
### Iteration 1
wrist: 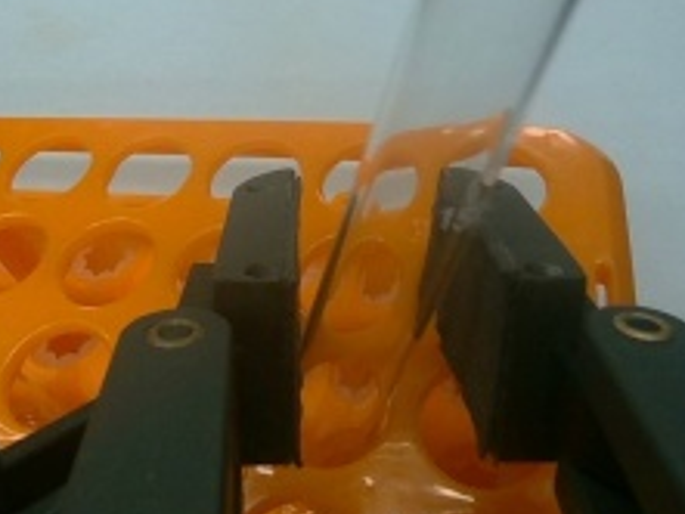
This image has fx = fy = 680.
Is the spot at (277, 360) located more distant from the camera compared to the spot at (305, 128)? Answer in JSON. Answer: {"value": false}

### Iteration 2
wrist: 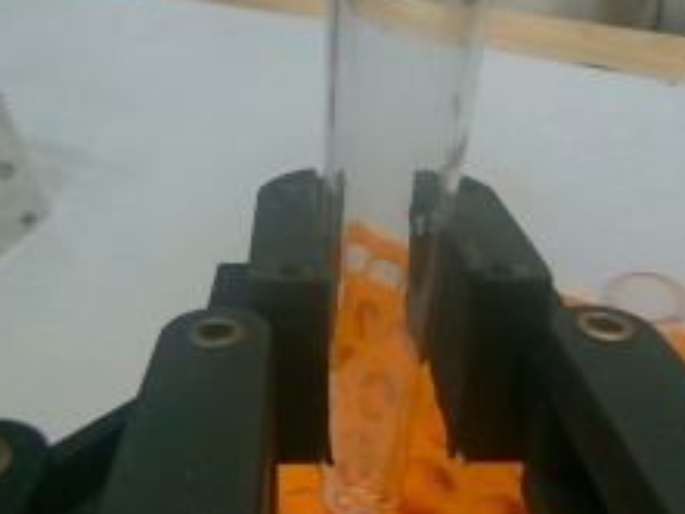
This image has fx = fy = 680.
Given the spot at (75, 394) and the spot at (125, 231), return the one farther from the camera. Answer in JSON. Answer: {"value": "spot at (125, 231)"}

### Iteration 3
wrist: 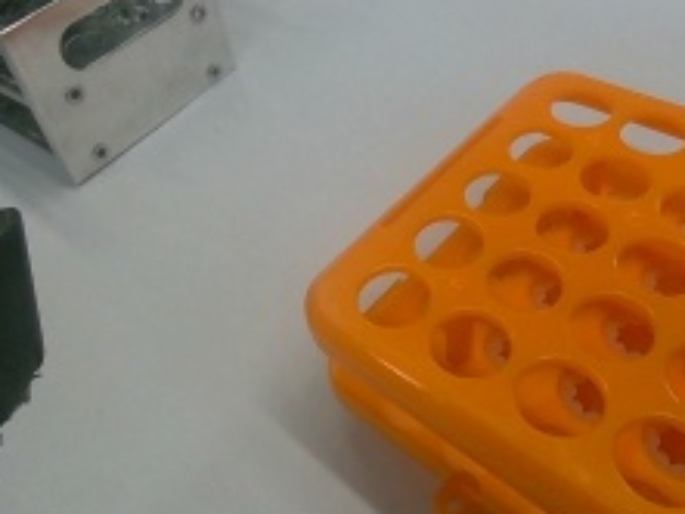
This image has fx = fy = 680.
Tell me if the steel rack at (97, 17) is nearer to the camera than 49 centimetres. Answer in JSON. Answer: {"value": true}
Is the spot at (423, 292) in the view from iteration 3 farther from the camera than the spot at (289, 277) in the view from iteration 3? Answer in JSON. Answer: {"value": false}
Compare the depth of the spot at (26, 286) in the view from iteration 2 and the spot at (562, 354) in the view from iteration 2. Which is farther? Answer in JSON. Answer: {"value": "spot at (26, 286) in the view from iteration 2"}
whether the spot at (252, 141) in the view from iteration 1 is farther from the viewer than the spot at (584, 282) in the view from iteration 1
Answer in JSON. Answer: {"value": true}
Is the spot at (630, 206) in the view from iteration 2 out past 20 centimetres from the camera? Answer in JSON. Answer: {"value": true}
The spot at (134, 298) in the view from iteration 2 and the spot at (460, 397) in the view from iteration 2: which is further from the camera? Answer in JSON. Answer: {"value": "spot at (134, 298) in the view from iteration 2"}
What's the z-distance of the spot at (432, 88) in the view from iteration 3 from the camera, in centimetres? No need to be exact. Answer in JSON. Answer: {"value_cm": 30}
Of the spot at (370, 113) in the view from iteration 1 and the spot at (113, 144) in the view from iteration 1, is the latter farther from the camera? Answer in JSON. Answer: {"value": false}
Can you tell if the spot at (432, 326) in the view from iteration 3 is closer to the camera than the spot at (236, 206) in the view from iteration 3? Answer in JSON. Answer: {"value": true}
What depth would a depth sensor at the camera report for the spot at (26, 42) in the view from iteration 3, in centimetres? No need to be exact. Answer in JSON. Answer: {"value_cm": 24}
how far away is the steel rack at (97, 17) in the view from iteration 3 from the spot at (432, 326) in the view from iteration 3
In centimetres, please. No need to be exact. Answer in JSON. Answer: {"value_cm": 20}
